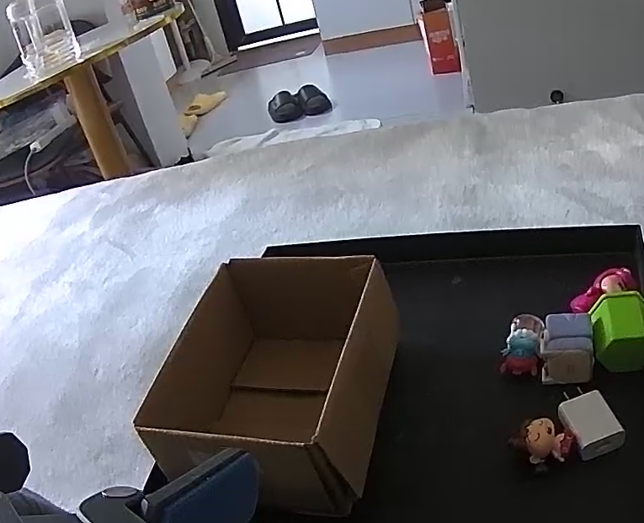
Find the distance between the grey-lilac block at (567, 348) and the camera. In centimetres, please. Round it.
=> 43cm
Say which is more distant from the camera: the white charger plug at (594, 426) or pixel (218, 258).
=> pixel (218, 258)
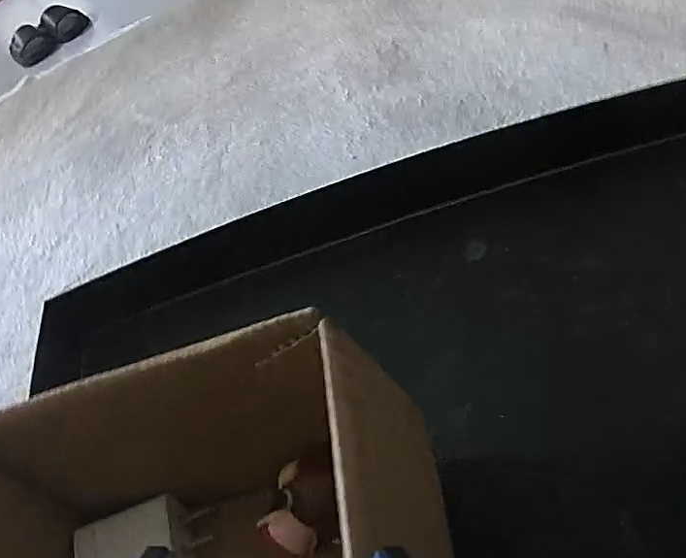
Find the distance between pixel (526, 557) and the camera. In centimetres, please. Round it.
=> 22cm
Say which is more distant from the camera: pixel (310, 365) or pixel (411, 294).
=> pixel (411, 294)
